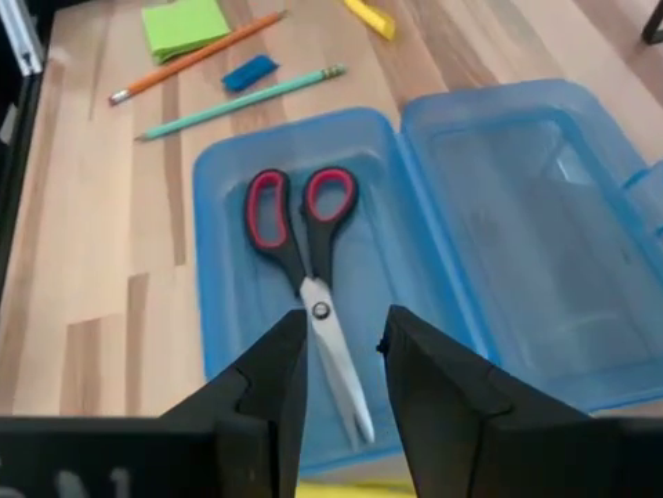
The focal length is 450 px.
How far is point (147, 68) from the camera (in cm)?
43.5
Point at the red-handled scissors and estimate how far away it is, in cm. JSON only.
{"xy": [310, 284], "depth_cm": 28.0}
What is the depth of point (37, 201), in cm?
36.8
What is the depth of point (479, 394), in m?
0.064
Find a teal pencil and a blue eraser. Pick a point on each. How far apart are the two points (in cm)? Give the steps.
Teal pencil: at (329, 74), depth ≈ 38.3 cm
Blue eraser: at (258, 67), depth ≈ 40.1 cm
Offset across the image ≈ 6.4 cm
Depth offset = 40.1 − 38.3 = 1.8 cm
Total distance = √(offset across the image² + depth offset²) = √(6.4² + 1.8²) = 6.6 cm
